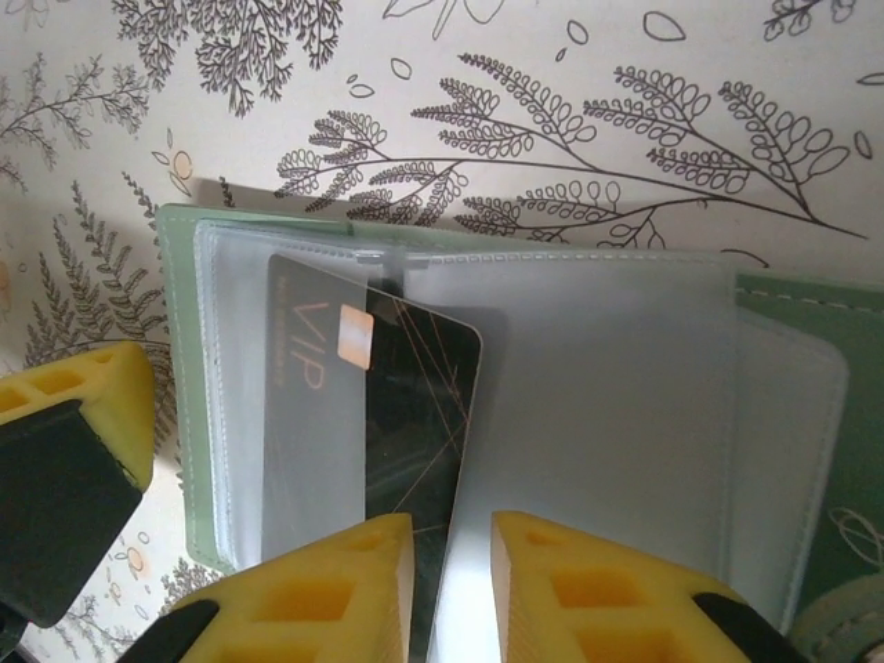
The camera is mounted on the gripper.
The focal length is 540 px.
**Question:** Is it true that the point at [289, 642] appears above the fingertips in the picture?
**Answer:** No.

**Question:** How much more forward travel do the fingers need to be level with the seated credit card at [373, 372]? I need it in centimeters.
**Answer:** The approach-axis offset between the TCP and the seated credit card at [373, 372] is 2.7 cm.

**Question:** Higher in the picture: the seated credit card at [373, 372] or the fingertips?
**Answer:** The seated credit card at [373, 372] is higher in the picture.

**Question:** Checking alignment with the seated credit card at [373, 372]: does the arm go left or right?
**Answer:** Relative to the gripper, the seated credit card at [373, 372] is on the left.

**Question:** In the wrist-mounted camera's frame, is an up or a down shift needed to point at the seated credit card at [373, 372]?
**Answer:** To face the seated credit card at [373, 372] head-on, the arm should shift in its camera frame up.

